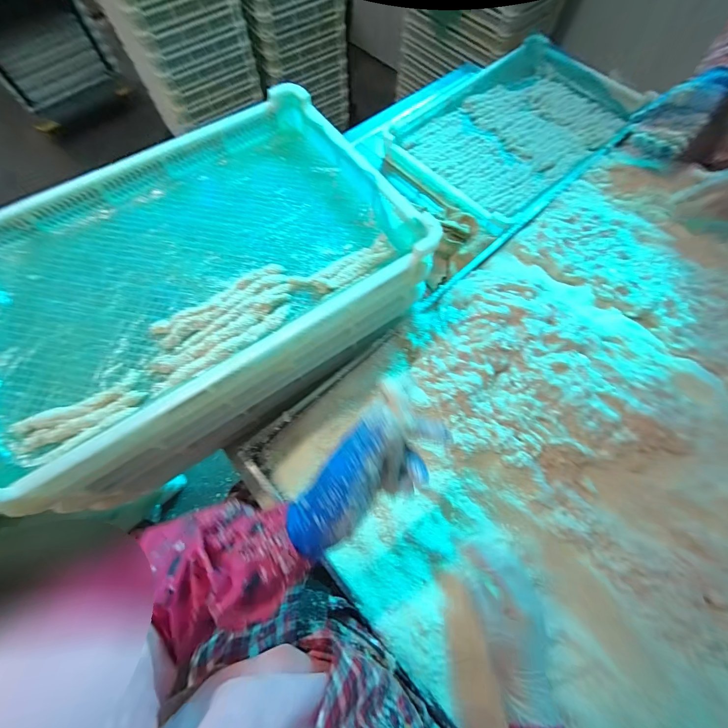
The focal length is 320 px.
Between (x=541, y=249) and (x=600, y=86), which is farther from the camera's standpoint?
(x=600, y=86)

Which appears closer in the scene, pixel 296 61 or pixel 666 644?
pixel 666 644

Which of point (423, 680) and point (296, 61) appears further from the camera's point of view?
point (296, 61)

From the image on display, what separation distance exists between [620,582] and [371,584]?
1.050 feet

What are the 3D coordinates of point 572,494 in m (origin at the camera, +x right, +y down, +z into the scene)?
(0.292, 0.183, 0.450)

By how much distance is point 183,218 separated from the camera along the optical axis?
481 millimetres

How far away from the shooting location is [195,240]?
18.25 inches

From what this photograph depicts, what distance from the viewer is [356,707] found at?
0.23 metres

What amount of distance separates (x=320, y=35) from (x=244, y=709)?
2045 mm

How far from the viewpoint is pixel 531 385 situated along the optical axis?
0.47 metres

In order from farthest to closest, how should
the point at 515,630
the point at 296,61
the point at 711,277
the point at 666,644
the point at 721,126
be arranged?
1. the point at 296,61
2. the point at 721,126
3. the point at 711,277
4. the point at 666,644
5. the point at 515,630

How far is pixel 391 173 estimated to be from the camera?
76.2 centimetres

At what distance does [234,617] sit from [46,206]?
58.1cm

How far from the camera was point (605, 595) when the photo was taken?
16.26 inches

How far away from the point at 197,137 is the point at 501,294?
1.769 ft

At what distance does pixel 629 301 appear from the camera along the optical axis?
1.718 feet

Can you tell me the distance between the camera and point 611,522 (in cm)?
43.9

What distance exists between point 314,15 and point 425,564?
6.424 ft

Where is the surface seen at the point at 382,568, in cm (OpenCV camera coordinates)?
(2.5, 26.6, 41.8)

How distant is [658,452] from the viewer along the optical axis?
1.421 ft

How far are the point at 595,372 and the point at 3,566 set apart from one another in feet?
4.46

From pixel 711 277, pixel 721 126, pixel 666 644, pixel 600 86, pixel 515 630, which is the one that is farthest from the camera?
pixel 600 86

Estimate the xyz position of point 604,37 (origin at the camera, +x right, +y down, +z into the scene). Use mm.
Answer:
(1148, -1558, 1530)
